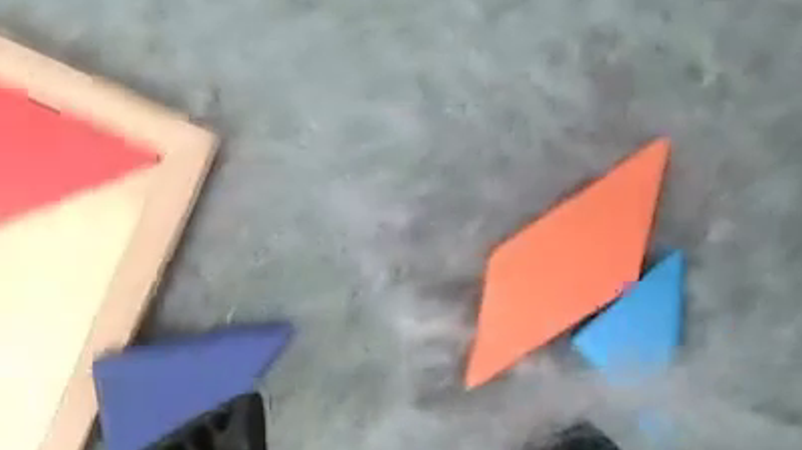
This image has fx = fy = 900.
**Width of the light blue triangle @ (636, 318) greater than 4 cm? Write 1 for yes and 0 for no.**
0

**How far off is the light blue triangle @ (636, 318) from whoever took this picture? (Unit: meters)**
0.223

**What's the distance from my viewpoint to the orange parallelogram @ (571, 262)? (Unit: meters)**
0.219

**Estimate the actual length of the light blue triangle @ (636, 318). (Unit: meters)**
0.029

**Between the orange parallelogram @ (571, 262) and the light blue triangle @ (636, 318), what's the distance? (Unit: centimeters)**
2.2

